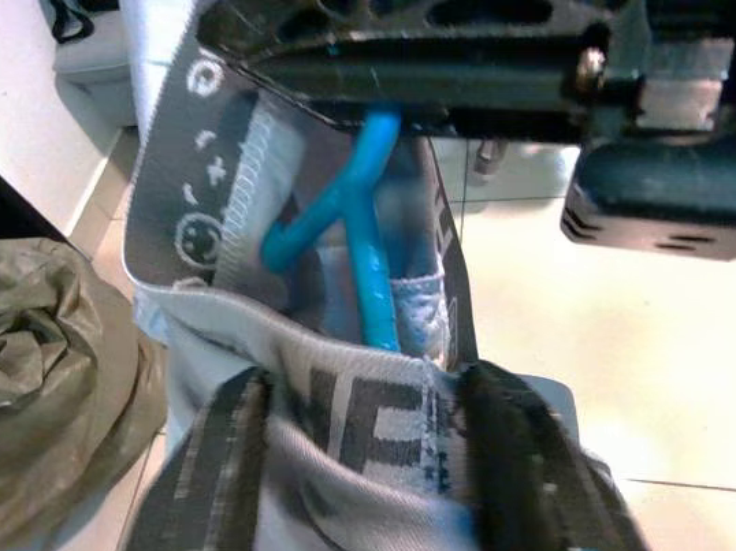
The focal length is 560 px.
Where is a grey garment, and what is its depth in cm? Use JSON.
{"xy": [29, 379], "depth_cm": 84.4}
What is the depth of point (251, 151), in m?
0.12
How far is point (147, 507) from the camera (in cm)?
7.4
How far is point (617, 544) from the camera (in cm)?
6.8
